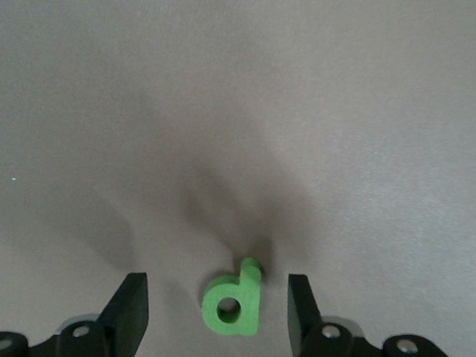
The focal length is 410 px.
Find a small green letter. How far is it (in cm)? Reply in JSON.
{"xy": [240, 318], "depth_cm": 16.8}
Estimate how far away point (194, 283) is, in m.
0.176
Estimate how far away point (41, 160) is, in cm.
17.0
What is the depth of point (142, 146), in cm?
16.7
